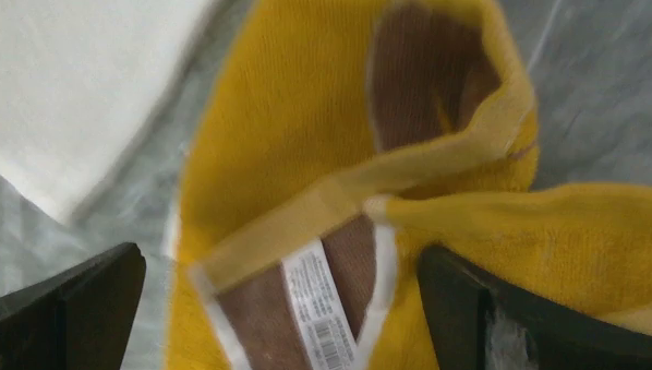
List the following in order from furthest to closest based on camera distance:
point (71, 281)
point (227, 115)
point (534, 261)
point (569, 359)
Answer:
1. point (227, 115)
2. point (534, 261)
3. point (71, 281)
4. point (569, 359)

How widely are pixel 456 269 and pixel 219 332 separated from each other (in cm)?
8.7

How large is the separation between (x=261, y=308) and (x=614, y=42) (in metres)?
0.136

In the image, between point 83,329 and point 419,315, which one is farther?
point 419,315

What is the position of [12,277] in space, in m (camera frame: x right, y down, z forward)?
(-0.141, 0.042, 0.202)

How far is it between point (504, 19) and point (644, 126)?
5.2 centimetres

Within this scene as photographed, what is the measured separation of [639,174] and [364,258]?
0.084 metres

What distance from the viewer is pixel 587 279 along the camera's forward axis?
0.135m

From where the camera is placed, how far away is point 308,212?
158 mm

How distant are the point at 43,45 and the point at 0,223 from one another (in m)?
0.081

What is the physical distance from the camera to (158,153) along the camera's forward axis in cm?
18.2

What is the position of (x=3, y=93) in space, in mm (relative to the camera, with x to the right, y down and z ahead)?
(-143, -41, 201)

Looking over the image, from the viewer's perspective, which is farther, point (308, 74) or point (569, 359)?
point (308, 74)

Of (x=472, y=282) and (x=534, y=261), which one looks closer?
(x=472, y=282)

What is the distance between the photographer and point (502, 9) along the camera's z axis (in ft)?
0.498

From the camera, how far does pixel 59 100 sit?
19.3cm

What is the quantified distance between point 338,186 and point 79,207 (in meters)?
0.114

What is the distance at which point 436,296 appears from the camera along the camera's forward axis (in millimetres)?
133

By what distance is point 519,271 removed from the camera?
5.44 inches

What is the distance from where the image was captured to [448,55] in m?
0.143

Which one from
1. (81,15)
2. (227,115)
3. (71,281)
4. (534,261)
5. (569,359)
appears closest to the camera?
(569,359)

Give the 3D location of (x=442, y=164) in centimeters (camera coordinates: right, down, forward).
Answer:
(3.3, -0.6, 14.0)

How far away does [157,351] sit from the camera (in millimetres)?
184
